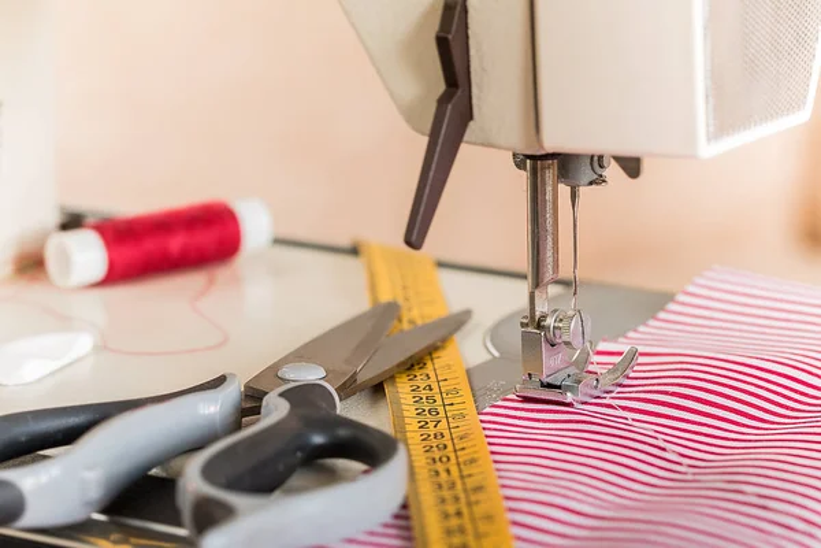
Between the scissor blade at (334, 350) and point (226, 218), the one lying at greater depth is point (226, 218).
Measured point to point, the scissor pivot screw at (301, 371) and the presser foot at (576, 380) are 6.3 cm apart.
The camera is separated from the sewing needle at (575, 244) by 39.2 cm.
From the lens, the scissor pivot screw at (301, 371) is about 39.7 cm away.
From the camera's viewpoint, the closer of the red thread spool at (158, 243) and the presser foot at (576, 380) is the presser foot.
